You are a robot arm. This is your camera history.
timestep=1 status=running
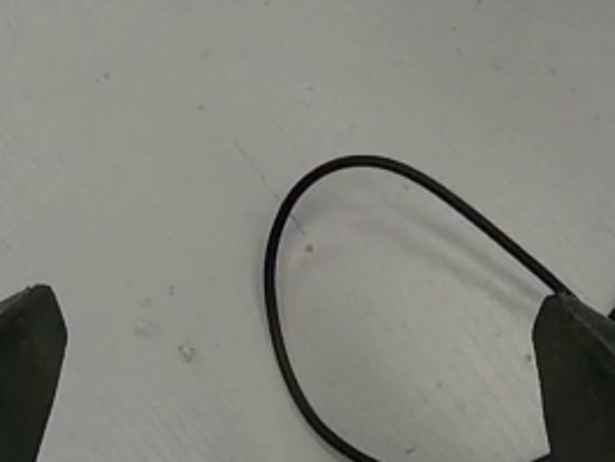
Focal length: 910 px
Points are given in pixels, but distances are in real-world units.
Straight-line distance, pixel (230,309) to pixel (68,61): 0.102 m.
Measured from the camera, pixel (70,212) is 0.289 m away.
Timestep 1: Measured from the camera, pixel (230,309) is 0.275 m away.
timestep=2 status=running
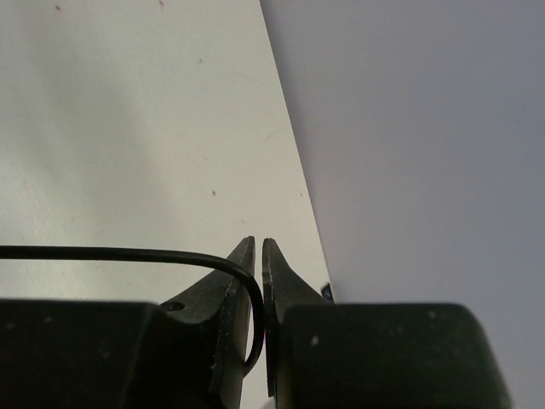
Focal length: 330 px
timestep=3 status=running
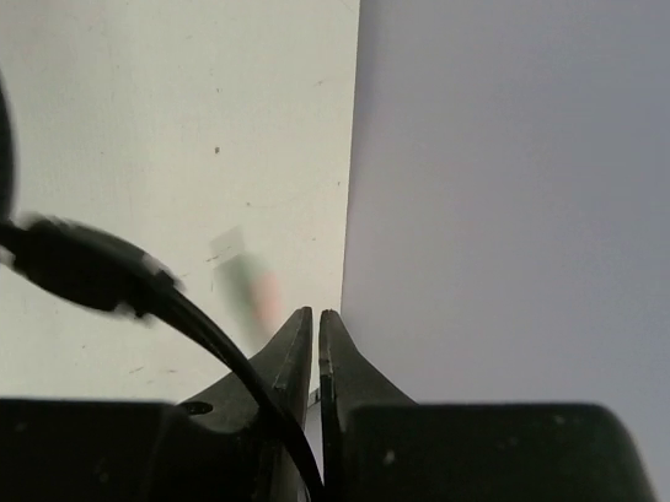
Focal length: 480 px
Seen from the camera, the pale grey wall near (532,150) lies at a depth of 0.503 m.
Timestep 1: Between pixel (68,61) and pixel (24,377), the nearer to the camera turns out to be pixel (24,377).
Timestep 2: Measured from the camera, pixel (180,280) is 0.487 m away.
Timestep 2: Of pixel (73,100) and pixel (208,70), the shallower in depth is pixel (73,100).
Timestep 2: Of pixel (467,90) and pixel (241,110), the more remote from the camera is pixel (241,110).
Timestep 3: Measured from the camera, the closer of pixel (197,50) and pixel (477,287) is pixel (197,50).
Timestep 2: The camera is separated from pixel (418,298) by 0.602 m.
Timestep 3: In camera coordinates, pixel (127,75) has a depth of 0.385 m.
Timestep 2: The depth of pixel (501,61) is 0.408 m.
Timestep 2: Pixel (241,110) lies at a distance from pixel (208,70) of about 0.083 m.
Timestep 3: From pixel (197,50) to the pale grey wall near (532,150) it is 0.344 m.
